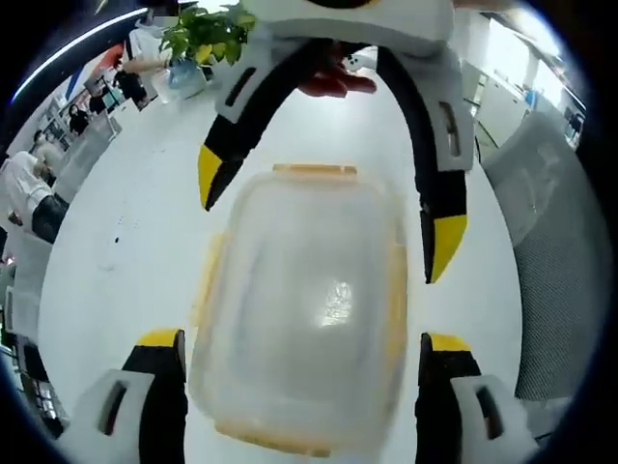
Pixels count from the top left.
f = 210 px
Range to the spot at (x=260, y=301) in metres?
Depth: 0.172 metres.
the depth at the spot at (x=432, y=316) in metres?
It's about 0.149 metres away.
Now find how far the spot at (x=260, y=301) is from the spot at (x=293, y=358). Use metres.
0.057 metres or so.
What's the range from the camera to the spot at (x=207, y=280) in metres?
Roughly 0.185 metres from the viewpoint.
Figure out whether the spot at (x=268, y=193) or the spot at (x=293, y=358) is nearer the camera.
The spot at (x=293, y=358), by the look of it.
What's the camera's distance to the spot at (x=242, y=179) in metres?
Depth: 0.243 metres.
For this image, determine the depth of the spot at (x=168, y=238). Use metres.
About 0.215 metres from the camera.
